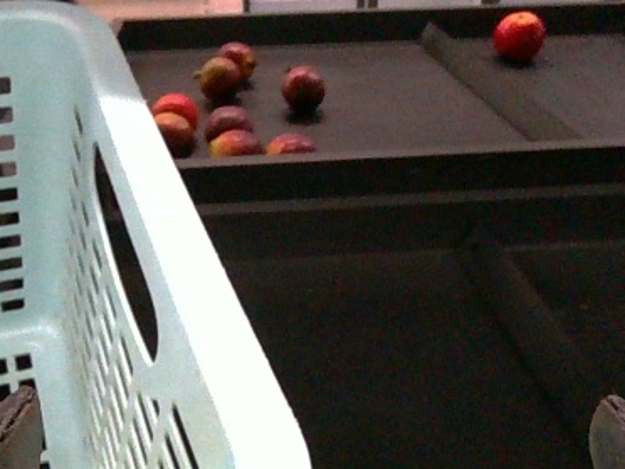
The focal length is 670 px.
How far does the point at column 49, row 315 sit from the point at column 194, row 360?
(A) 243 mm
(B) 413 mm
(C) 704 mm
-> (A)
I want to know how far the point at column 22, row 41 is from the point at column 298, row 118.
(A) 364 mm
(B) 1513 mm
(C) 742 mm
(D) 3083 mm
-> (C)
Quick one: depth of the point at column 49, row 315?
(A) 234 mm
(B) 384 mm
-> (B)
